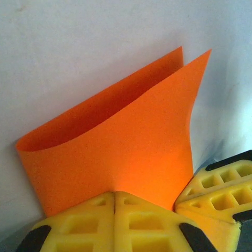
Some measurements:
Prompt: Out of the surface at (181, 124) and the orange paper at (116, 131), which one is the farther away?
Response: the surface at (181, 124)

Prompt: So how far away from us is the white table at (21, 52) in this picture?
Response: around 5.4 cm

Prompt: Give me the depth of the surface at (74, 207).
Response: around 7.5 cm

Prompt: is the surface at (205, 125) nearer to camera compared to the surface at (143, 11)
Return a boolean.
Response: false

Prompt: Calculate the distance from the white table at (21, 52) to the orange paper at (116, 131).
Response: around 4.5 cm

Prompt: Estimate how far the surface at (57, 166) lies from the surface at (178, 224) in the physical scene.
Response: around 4.2 cm

Prompt: Quick check: how far is the surface at (199, 96) from the surface at (74, 207)?
Response: around 10.3 cm

